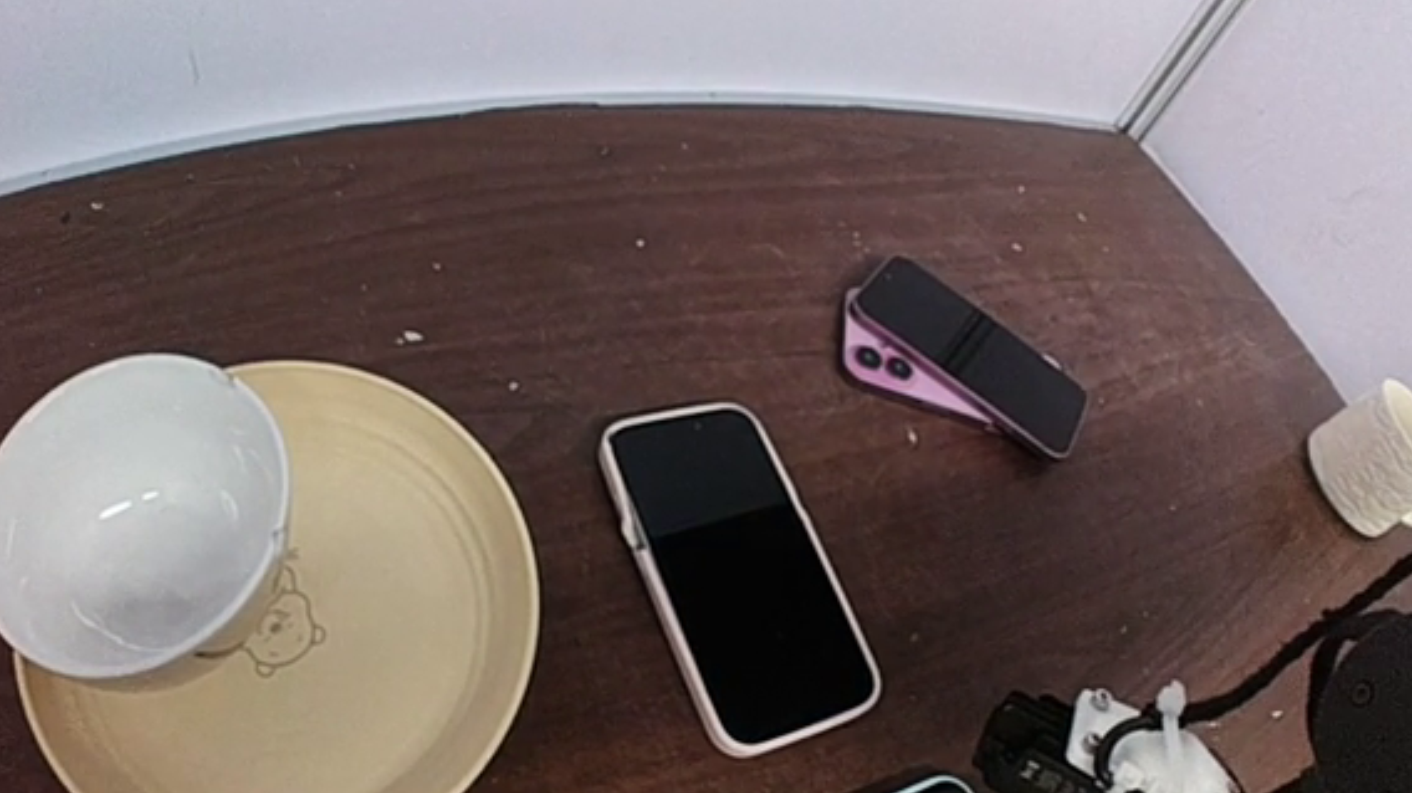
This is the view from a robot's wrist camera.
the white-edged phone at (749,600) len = 15.2 centimeters
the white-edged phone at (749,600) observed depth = 33.4 centimeters
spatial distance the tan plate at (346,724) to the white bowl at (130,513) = 11.3 centimeters
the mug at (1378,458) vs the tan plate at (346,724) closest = The tan plate
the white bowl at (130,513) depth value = 24.5 centimeters
